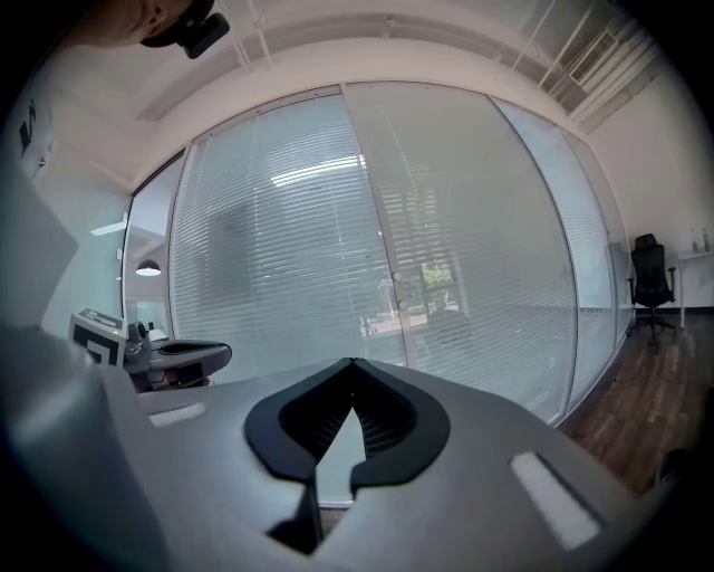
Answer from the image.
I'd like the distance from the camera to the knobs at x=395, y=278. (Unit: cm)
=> 52.6
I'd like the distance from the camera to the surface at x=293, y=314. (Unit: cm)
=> 53.2
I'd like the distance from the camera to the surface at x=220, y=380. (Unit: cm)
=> 51.8
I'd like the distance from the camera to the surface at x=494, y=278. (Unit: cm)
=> 50.9
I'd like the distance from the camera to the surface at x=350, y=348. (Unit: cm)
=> 51.7
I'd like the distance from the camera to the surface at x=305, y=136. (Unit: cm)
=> 58.6
